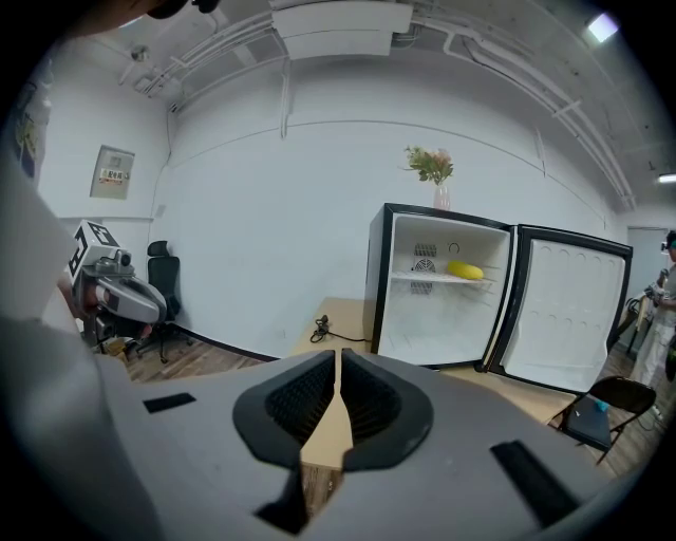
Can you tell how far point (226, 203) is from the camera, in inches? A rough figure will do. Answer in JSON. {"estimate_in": 46}
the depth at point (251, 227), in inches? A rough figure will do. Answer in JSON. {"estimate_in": 46}
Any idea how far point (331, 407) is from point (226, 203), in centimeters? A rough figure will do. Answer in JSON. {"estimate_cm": 158}
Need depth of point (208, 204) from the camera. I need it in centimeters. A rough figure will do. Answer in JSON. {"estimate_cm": 119}
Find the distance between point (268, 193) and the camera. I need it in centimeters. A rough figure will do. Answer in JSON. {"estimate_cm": 113}
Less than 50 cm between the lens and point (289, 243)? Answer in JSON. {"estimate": false}
